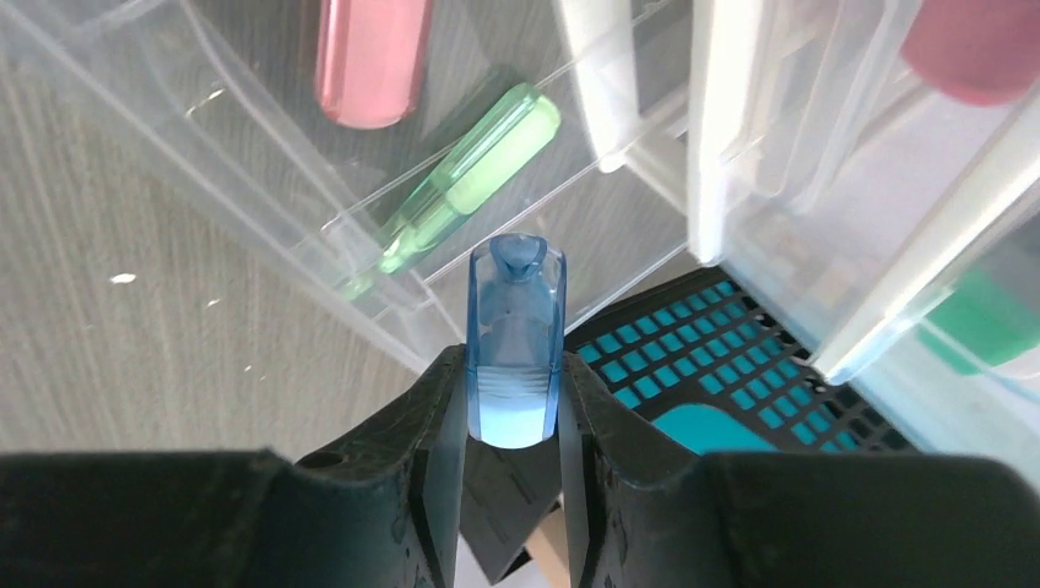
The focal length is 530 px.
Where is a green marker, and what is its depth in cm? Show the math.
Pixel: (518, 125)
Opposite edges: (377, 266), (546, 98)
Size in pixels = √((546 - 377)² + (266 - 98)²) = 238 px
Real size ≈ 8.6 cm
Depth = focal length · real size / size in pixels = 530 · 8.6 / 238 = 19.2 cm
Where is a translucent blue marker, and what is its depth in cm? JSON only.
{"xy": [518, 270], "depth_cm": 11.8}
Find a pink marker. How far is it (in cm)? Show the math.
Pixel: (373, 30)
Opposite edges: (318, 57), (422, 66)
Size in pixels = √((422 - 318)² + (66 - 57)²) = 104 px
Real size ≈ 2.6 cm
Depth = focal length · real size / size in pixels = 530 · 2.6 / 104 = 13.2 cm
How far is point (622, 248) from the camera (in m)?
0.346
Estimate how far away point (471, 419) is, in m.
0.130
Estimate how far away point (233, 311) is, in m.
0.192
